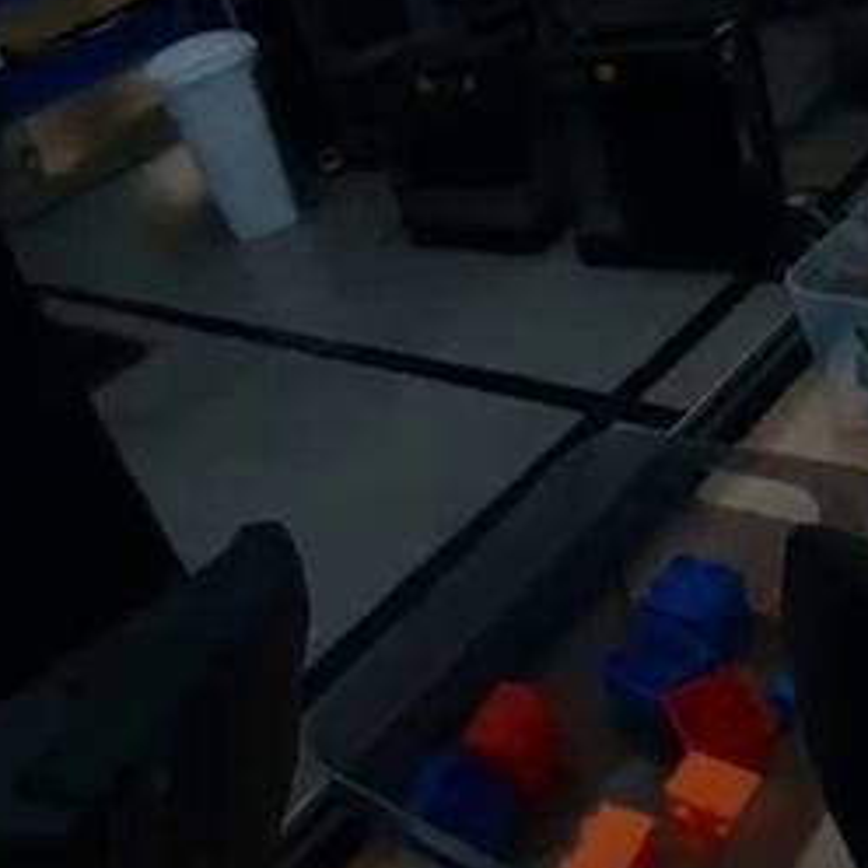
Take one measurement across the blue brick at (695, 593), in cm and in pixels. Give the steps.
Physical span ≈ 4.1 cm
Edge pixels: (663, 573), (751, 630)
Span in pixels = √((751 - 663)² + (630 - 573)²) = 105 px
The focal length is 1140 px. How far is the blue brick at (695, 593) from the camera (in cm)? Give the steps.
Distance from the camera = focal length · physical span / span in pixels = 1140 · 4.1 / 105 = 44.5 cm
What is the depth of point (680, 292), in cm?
253.7
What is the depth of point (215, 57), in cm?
343.3
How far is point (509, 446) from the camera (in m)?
2.198
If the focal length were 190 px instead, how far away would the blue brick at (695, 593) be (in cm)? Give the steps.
Distance from the camera = focal length · physical span / span in pixels = 190 · 4.1 / 105 = 7.4 cm
